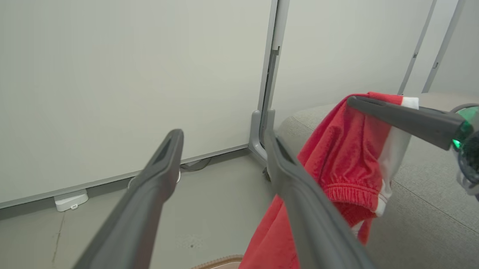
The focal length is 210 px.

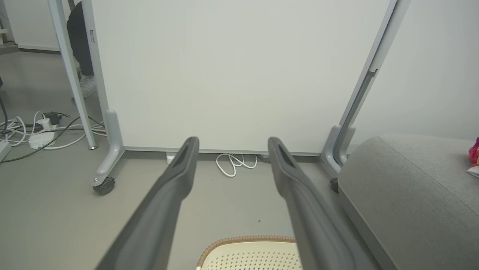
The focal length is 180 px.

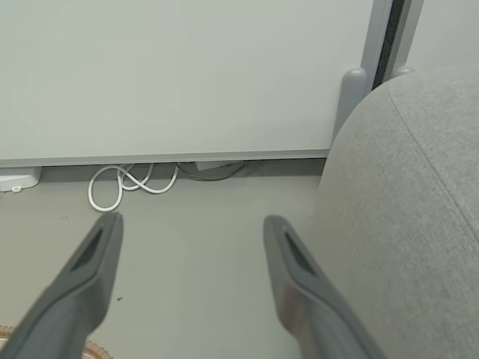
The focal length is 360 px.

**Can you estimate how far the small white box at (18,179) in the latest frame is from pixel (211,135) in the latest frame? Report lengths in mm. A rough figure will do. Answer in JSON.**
{"result_mm": 453}

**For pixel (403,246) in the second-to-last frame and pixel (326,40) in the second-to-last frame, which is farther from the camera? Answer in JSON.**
{"result": "pixel (326,40) in the second-to-last frame"}

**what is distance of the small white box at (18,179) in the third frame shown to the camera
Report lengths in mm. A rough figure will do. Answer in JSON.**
{"result_mm": 755}

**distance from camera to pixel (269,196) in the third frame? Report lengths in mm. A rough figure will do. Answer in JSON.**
{"result_mm": 742}

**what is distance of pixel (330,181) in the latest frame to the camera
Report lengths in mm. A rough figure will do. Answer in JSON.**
{"result_mm": 416}

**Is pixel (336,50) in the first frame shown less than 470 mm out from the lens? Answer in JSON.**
{"result": false}

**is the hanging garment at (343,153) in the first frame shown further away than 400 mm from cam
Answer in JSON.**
{"result": false}

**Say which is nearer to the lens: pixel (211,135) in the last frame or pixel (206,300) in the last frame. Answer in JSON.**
{"result": "pixel (206,300) in the last frame"}

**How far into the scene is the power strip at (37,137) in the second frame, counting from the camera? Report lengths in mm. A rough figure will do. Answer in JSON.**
{"result_mm": 812}

